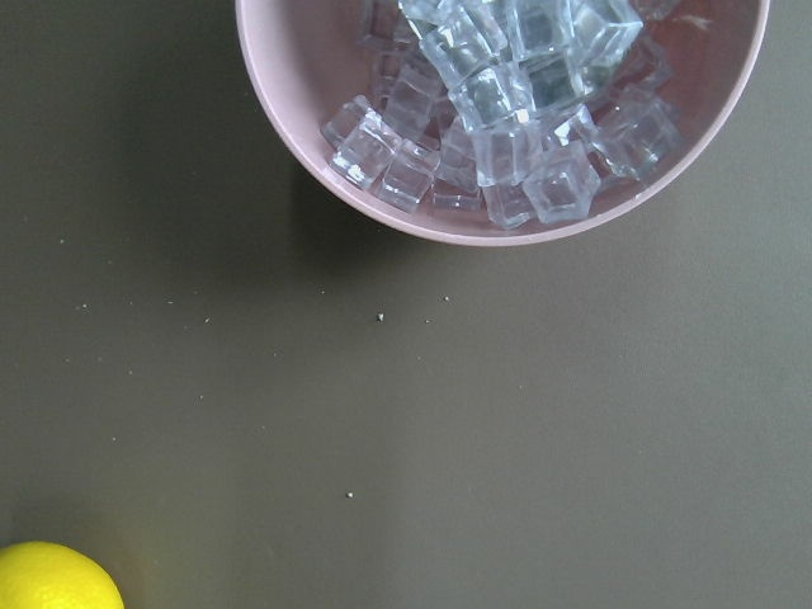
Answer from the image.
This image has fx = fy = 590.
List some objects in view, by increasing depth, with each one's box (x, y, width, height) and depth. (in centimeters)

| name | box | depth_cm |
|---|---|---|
| clear plastic ice cube | [571, 0, 72, 70] | 22.3 |
| clear plastic ice cube | [506, 0, 66, 61] | 22.6 |
| clear plastic ice cube | [523, 141, 77, 84] | 22.8 |
| clear plastic ice cube | [595, 88, 89, 92] | 23.1 |
| clear plastic ice cube | [420, 5, 88, 84] | 23.2 |
| clear plastic ice cube | [449, 62, 86, 69] | 23.6 |
| clear plastic ice cube | [521, 52, 64, 58] | 23.8 |
| clear plastic ice cube | [471, 121, 71, 66] | 24.3 |
| clear plastic ice cube | [330, 110, 72, 80] | 25.2 |
| clear plastic ice cube | [482, 184, 55, 46] | 25.6 |
| clear plastic ice cube | [377, 140, 62, 73] | 26.1 |
| clear plastic ice cube | [436, 117, 42, 76] | 26.2 |
| clear plastic ice cube | [321, 95, 49, 53] | 26.5 |
| clear plastic ice cube | [383, 65, 60, 76] | 26.7 |
| pink bowl | [236, 0, 534, 246] | 26.9 |
| clear plastic ice cube | [431, 179, 51, 32] | 27.4 |
| yellow lemon | [0, 542, 124, 67] | 30.4 |

